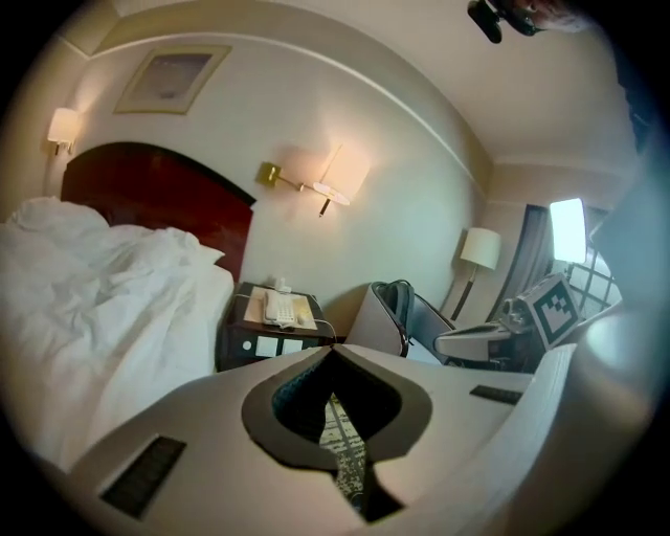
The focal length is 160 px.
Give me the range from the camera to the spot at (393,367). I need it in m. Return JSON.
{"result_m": 0.069}

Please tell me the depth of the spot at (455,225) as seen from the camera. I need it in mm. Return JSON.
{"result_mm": 1480}

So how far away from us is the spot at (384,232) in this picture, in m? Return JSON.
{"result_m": 1.202}

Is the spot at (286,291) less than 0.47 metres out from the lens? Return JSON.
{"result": false}

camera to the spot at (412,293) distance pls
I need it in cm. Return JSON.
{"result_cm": 117.2}

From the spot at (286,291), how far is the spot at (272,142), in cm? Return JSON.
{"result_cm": 93.5}

